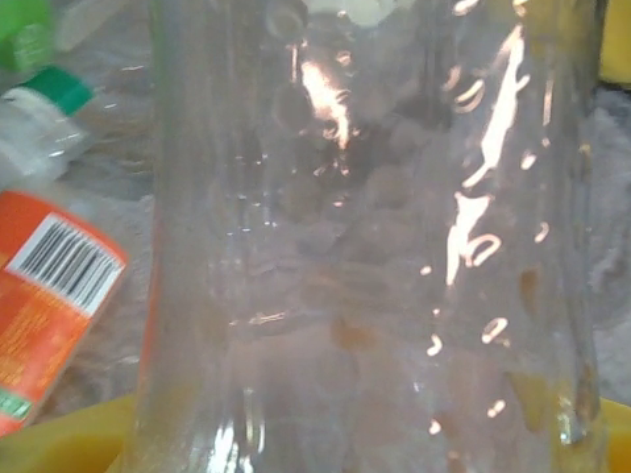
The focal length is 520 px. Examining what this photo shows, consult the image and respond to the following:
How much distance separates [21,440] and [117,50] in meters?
0.287

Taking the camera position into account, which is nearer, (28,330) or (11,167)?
(28,330)

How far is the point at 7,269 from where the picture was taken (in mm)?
187

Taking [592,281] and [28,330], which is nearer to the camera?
[28,330]

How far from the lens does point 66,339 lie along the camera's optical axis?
193mm

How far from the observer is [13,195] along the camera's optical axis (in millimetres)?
201

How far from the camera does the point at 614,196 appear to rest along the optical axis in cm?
46.1

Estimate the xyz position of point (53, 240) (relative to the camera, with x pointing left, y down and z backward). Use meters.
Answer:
(0.096, 0.001, -0.195)

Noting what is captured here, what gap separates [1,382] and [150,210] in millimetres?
120

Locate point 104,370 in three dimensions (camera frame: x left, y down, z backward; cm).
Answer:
(9.5, 6.1, -24.1)

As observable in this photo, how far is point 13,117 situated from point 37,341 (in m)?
0.097

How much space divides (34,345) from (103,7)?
226mm

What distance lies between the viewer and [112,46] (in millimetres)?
309

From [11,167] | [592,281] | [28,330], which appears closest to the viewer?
[28,330]

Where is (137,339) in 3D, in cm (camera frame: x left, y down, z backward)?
(8.4, 4.8, -25.2)

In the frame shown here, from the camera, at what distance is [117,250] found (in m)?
0.212

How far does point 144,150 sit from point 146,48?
74mm

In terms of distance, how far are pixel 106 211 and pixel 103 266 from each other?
0.244 ft

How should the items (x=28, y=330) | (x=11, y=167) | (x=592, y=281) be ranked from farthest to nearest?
(x=592, y=281) → (x=11, y=167) → (x=28, y=330)

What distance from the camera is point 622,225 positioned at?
1.469ft

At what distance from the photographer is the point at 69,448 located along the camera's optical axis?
2.73 inches

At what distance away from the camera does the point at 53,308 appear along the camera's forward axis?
0.622ft
